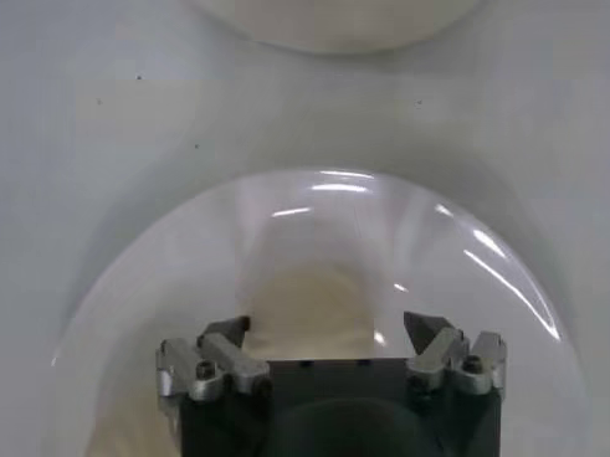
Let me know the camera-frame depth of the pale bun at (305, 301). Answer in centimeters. 25.1 cm
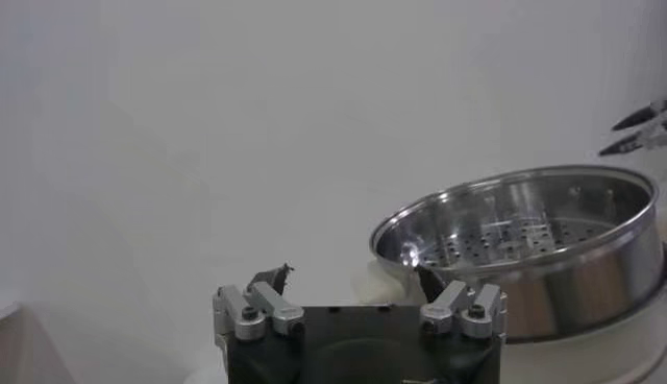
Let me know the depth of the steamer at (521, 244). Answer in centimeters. 44.4 cm
